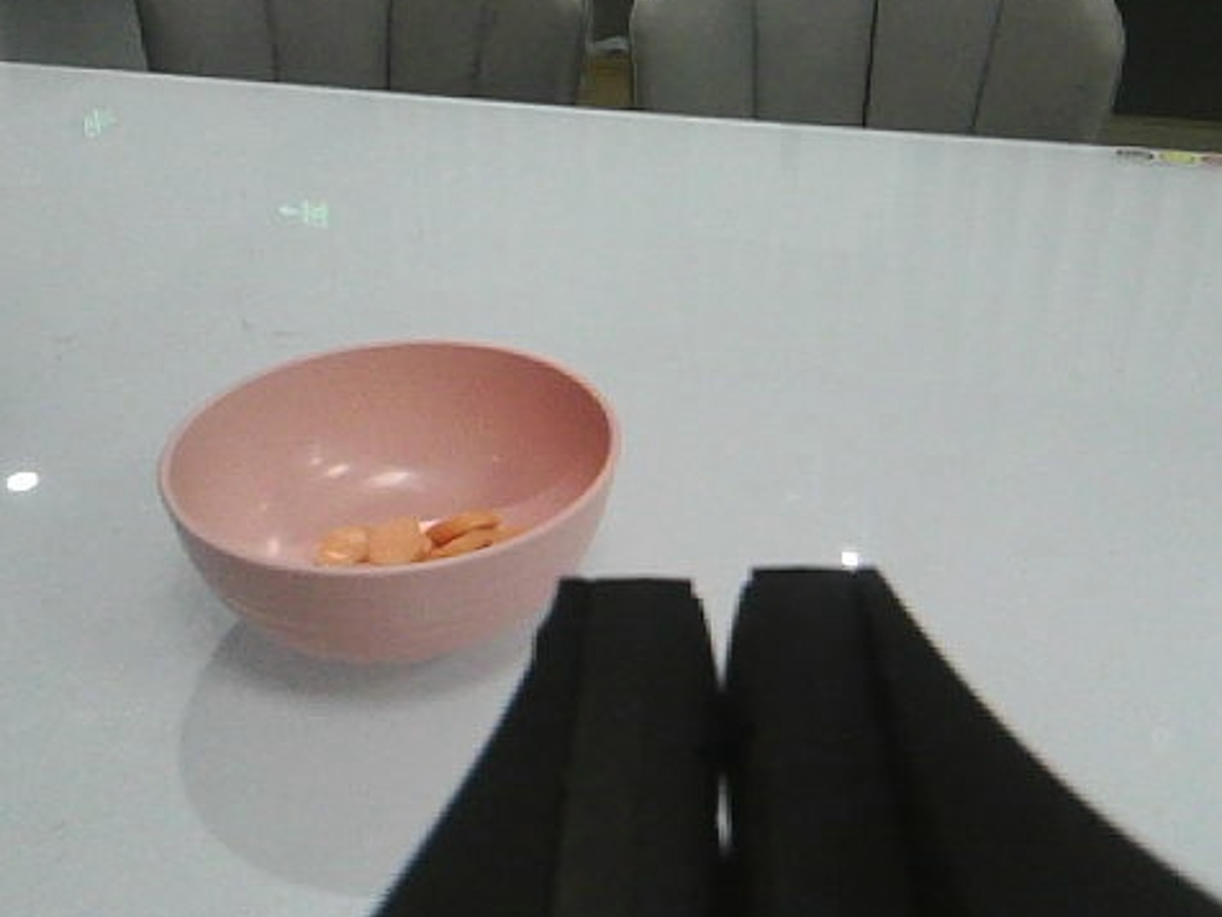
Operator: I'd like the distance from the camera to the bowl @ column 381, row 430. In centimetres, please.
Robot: Approximately 44.0 centimetres
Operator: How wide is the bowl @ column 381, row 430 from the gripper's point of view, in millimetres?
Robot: Approximately 120 millimetres
